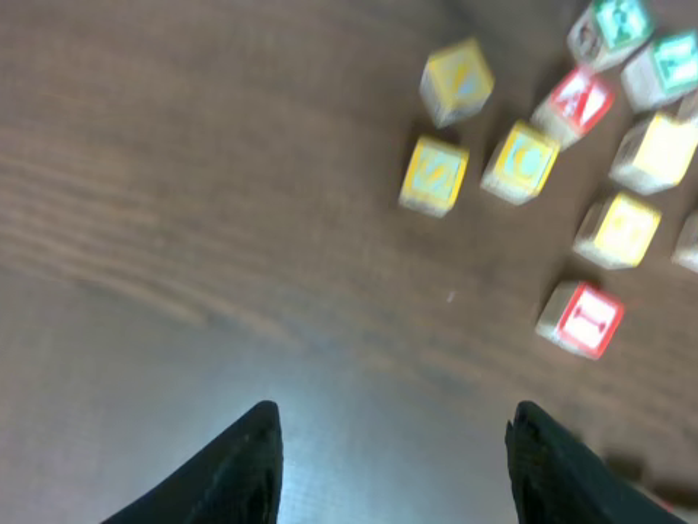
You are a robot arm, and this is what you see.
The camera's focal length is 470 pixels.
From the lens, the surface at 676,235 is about 28.3 cm away.
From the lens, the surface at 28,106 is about 29.7 cm away.
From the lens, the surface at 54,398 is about 28.6 cm away.
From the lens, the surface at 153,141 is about 29.4 cm away.
